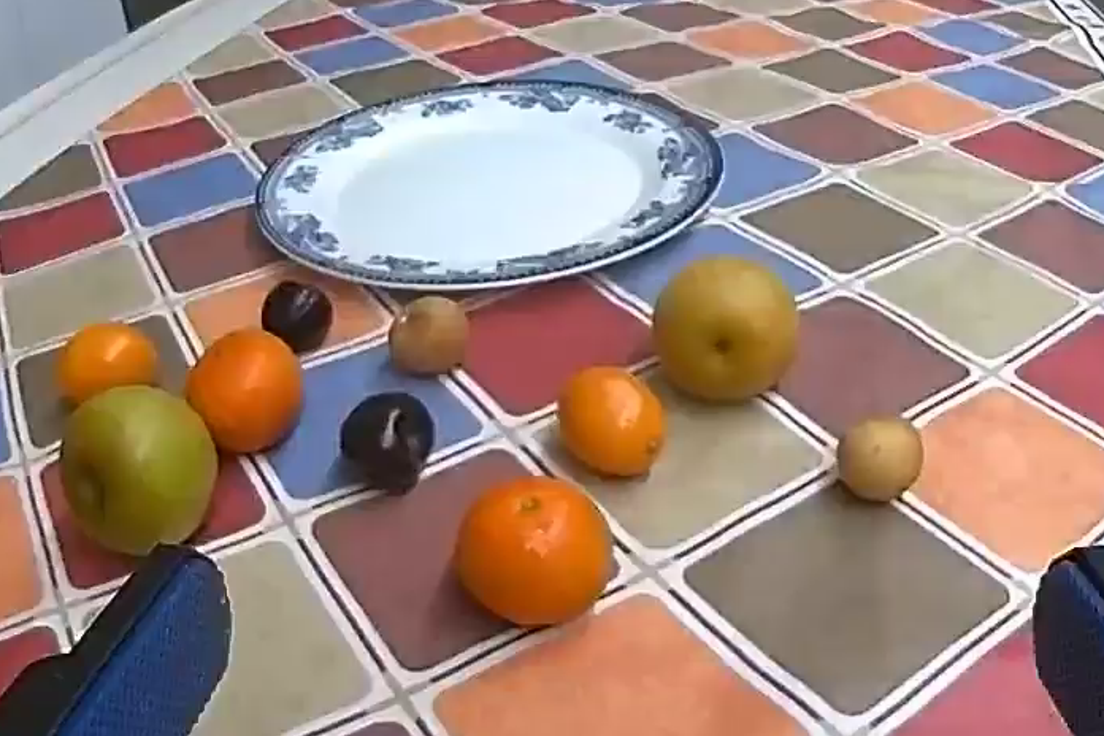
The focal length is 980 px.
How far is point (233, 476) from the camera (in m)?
0.286
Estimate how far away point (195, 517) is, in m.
0.248
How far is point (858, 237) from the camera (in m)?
0.418
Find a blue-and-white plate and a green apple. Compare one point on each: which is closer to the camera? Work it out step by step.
Blue-and-white plate: pixel (506, 181), depth ≈ 46.0 cm
Green apple: pixel (137, 454), depth ≈ 23.7 cm
Depths: 23.7 < 46.0
Closer to the camera: green apple
